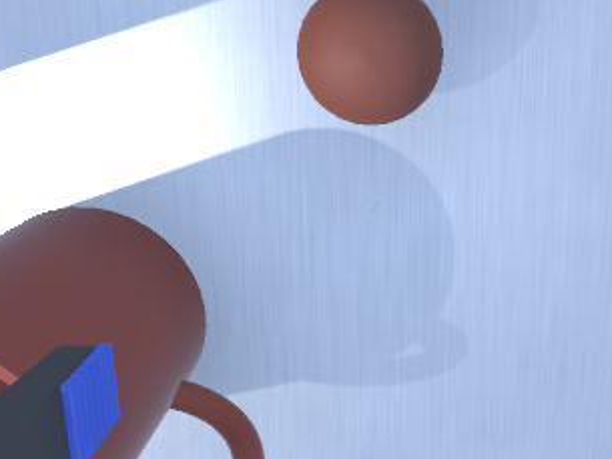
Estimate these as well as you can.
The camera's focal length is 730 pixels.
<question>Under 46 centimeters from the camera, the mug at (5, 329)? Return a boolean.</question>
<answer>true</answer>
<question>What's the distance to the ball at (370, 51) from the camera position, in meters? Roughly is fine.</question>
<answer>0.19 meters</answer>
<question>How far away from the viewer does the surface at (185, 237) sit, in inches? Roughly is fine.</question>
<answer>10 inches</answer>
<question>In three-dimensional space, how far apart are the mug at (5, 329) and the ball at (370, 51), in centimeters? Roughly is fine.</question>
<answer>11 centimeters</answer>
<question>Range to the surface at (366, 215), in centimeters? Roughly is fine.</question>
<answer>25 centimeters</answer>
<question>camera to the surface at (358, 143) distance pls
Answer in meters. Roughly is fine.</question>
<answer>0.24 meters</answer>
